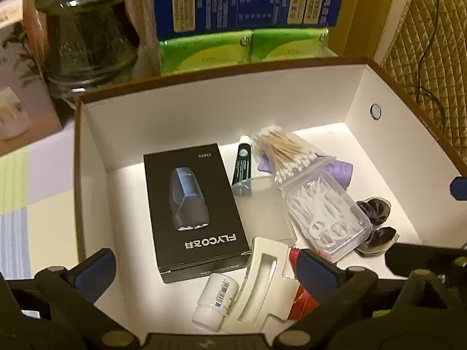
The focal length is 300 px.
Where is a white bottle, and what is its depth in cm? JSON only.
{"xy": [215, 300], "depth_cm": 24.9}
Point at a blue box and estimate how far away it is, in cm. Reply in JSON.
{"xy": [245, 4], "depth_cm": 34.6}
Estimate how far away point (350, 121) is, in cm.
38.9
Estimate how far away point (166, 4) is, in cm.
32.1
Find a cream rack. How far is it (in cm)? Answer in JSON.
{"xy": [259, 292], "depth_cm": 24.8}
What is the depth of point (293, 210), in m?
0.297
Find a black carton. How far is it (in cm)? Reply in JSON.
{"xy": [194, 210], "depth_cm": 26.9}
